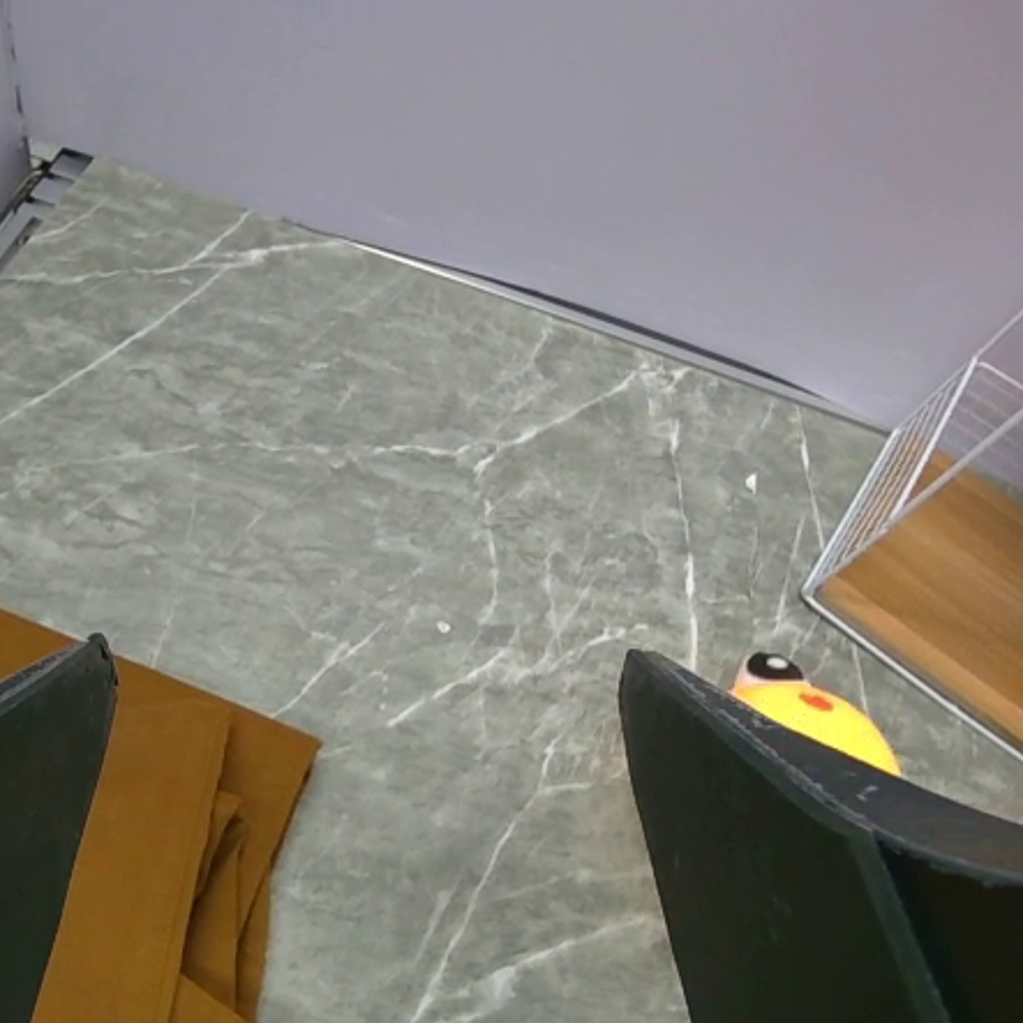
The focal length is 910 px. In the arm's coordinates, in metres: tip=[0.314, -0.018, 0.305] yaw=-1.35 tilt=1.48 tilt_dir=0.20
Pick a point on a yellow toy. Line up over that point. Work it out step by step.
Yellow toy: at (811, 705)
Going straight down, the gripper lands at: (228, 957)
Error right in the image ≈ 0.265 m
Error up in the image ≈ 0.122 m
Image right, in the arm's axes = (cos(yaw), sin(yaw)) = (cos(-1.35), sin(-1.35)) = (0.219, -0.976)
Image up, in the arm's axes = (-sin(yaw), cos(yaw)) = (0.976, 0.219)
Move = error right · image right + error up · image up = 0.265 · (0.219, -0.976) + 0.122 · (0.976, 0.219) = (0.177, -0.232) m
Target = tip + move = (0.314, -0.018) + (0.177, -0.232) = (0.491, -0.250) m
Length of the move = √(0.177² + (-0.232)²) = 0.292 m
Lined up to begin with (within 0.02 m)? 0.292 ≥ 0.02, so no
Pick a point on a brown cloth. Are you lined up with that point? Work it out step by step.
Brown cloth: at (151, 834)
Going straight down, the gripper lands at: (228, 957)
Error right in the image ≈ -0.036 m
Error up in the image ≈ 0.034 m
Image right, in the arm's axes = (cos(yaw), sin(yaw)) = (cos(-1.35), sin(-1.35)) = (0.219, -0.976)
Image up, in the arm's axes = (-sin(yaw), cos(yaw)) = (0.976, 0.219)
Move = error right · image right + error up · image up = -0.036 · (0.219, -0.976) + 0.034 · (0.976, 0.219) = (0.025, 0.043) m
Target = tip + move = (0.314, -0.018) + (0.025, 0.043) = (0.339, 0.025) m
Length of the move = √(0.025² + 0.043²) = 0.050 m
Lined up (within 0.02 m)? 0.050 ≥ 0.02, so no
